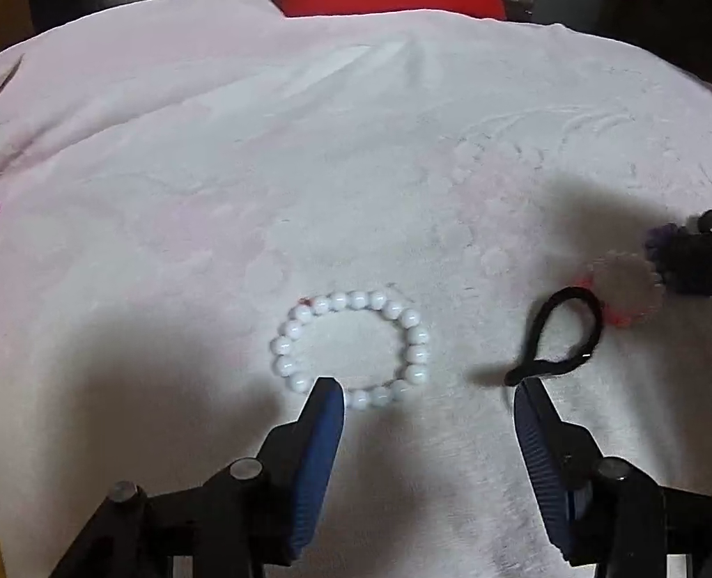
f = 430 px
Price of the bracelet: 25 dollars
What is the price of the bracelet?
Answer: The bracelet costs 25 dollars.
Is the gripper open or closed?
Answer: The gripper is open.
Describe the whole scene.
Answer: A pale pinkish-white cloth covers most of the view, with a loop of white beads near the middle and a black looped band to its right. Beside the band are a pinkish beaded loop and a dark, purplish item at the right edge. Two black gripper fingers with ridged blue-grey inner faces reach in from the bottom, and something red shows at the top.
Find which of the spot at [189, 134] and the spot at [515, 264] lies farther from the camera. Return JSON.
Answer: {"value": "spot at [189, 134]"}
I need to know which is nearer the camera, the spot at [145, 469] or the spot at [586, 145]. Return JSON.
Answer: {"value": "spot at [145, 469]"}
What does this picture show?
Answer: A two-fingered gripper is held over a pale cloth with a white beaded loop, a black band and a few other small items on it.
